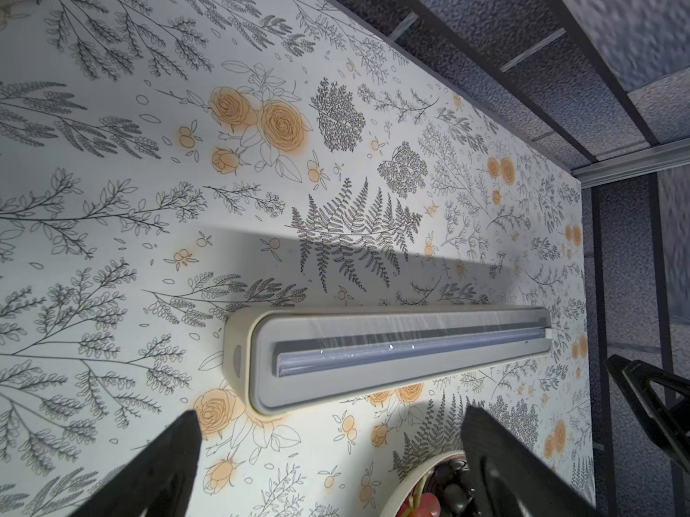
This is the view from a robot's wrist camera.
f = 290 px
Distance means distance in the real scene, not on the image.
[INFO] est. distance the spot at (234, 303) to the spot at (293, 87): 0.17 metres
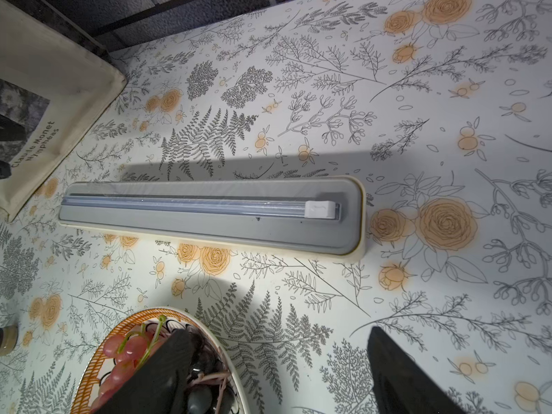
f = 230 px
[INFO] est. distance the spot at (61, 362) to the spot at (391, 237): 0.43 metres
